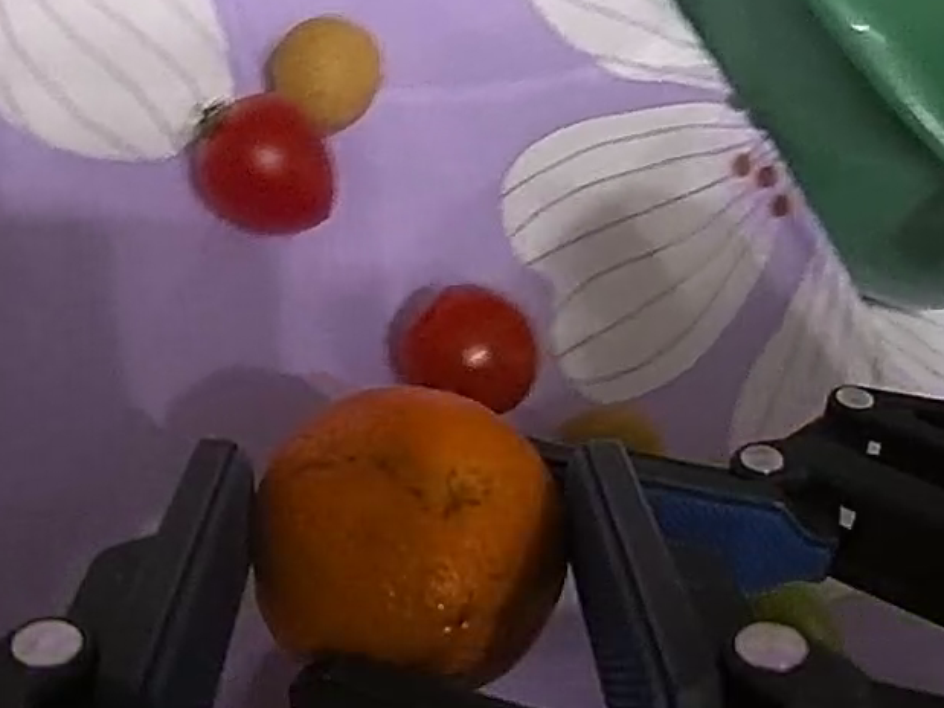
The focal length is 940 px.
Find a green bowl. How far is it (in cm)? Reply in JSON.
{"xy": [938, 148], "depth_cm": 22.0}
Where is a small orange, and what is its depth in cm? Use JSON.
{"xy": [404, 513], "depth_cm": 10.7}
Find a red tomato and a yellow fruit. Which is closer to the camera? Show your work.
Red tomato: at (261, 168), depth ~ 18.9 cm
Yellow fruit: at (328, 64), depth ~ 21.5 cm
Compare the depths: 18.9 < 21.5
Closer: red tomato
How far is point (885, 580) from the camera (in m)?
0.126
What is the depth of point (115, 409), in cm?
16.6
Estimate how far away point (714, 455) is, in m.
0.219
